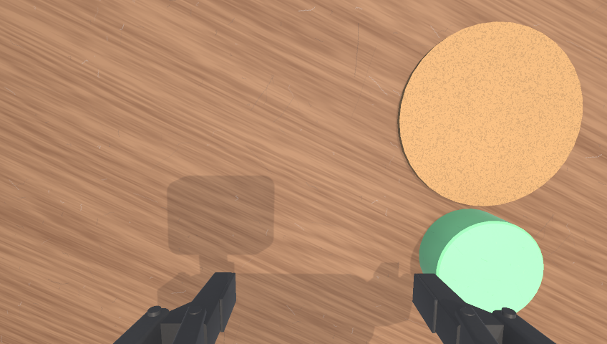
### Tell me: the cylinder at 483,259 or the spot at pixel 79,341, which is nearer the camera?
the cylinder at 483,259

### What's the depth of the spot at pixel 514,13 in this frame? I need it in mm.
157 millimeters

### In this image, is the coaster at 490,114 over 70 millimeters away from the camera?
yep

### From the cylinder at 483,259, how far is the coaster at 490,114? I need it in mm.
78 millimeters

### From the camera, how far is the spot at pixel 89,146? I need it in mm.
170 millimeters

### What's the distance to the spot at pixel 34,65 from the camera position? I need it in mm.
164 millimeters

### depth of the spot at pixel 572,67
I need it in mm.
157 millimeters

